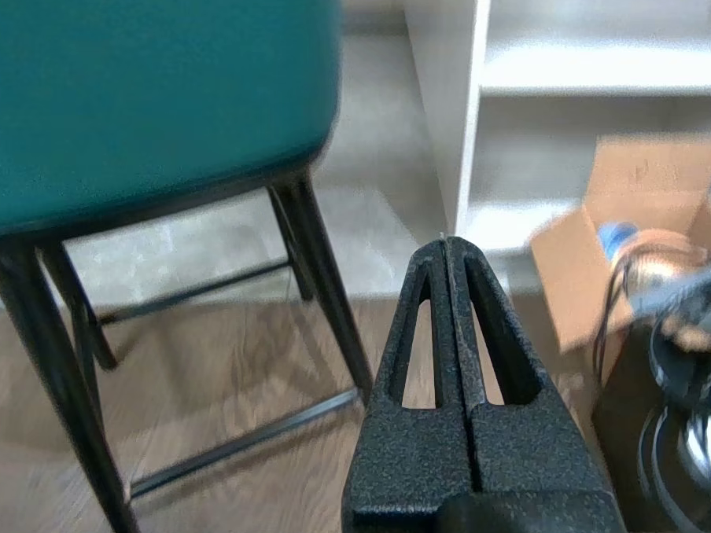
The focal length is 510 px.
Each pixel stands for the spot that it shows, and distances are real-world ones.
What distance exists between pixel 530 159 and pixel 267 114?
97.8 cm

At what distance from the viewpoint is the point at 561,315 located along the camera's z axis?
79.4 cm

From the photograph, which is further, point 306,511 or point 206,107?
point 306,511

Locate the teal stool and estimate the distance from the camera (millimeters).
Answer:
(112, 98), 352 millimeters

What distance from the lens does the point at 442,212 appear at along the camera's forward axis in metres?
1.29

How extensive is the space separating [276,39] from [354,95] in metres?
1.55

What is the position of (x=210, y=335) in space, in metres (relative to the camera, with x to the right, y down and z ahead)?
(-0.284, 0.136, 1.034)

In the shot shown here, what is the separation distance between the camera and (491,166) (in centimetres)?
124.5

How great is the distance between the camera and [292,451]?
32.62 inches

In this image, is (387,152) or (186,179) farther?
(387,152)

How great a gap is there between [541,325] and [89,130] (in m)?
0.86

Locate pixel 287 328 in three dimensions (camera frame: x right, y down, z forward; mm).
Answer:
(-133, 125, 1029)

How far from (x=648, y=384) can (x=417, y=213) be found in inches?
30.08

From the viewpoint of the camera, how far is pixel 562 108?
1160mm

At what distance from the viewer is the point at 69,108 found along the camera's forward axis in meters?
0.35

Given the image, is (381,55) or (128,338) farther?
(381,55)

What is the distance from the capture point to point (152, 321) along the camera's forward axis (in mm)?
1072

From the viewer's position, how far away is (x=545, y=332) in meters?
0.97
